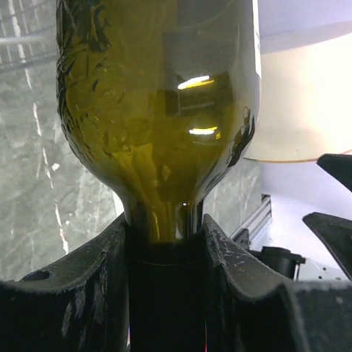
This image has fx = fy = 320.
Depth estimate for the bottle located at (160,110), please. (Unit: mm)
approximately 88 millimetres
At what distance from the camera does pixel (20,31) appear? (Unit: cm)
approximately 28.2 centimetres
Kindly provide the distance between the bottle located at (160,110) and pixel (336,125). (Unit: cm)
approximately 44.1 centimetres
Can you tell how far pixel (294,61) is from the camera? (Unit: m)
approximately 0.421 metres
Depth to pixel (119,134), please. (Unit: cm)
approximately 9.1 centimetres
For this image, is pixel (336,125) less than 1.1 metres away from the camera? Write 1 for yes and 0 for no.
1
